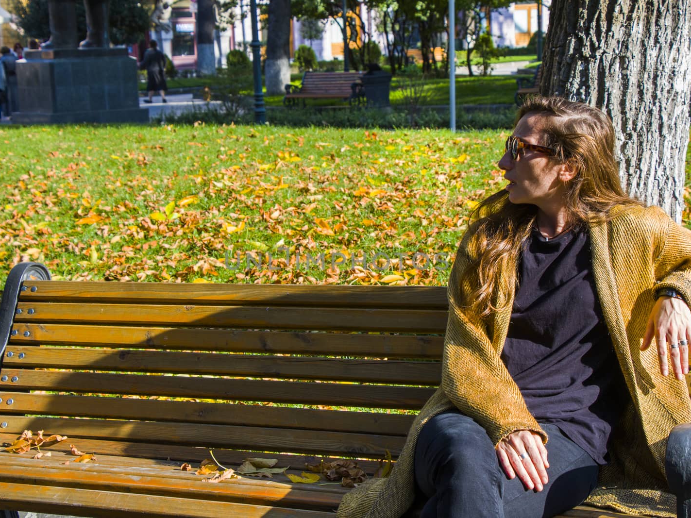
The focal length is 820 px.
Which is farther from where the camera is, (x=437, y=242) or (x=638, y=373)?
(x=437, y=242)

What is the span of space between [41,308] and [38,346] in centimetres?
19

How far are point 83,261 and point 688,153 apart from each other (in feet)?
17.3

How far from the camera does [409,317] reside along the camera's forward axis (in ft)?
10.3

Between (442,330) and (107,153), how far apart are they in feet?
24.9

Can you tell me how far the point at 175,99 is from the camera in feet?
85.7

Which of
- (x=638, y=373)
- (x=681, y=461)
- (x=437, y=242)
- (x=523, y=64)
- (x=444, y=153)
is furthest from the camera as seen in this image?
(x=523, y=64)

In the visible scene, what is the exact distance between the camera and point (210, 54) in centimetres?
3883

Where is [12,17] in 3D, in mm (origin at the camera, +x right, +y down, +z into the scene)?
(-16769, -12173, 41290)

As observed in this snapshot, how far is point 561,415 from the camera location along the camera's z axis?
8.49 feet

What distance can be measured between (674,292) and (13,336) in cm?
266

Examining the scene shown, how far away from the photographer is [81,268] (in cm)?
589

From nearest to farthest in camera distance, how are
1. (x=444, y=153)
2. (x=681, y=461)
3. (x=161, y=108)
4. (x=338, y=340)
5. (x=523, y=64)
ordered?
(x=681, y=461) < (x=338, y=340) < (x=444, y=153) < (x=161, y=108) < (x=523, y=64)

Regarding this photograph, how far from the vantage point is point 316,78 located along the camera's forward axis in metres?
19.4

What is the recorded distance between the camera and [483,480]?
2.28 metres

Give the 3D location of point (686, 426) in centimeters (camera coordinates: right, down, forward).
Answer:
(96, 47, 233)

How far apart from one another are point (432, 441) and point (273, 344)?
988 millimetres

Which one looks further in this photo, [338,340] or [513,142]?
[338,340]

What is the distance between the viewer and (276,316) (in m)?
3.26

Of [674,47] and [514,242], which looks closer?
[514,242]

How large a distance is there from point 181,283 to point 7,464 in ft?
3.08

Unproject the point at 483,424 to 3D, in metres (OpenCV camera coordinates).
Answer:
(0.42, 0.50, 2.51)

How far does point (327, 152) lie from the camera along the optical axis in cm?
892
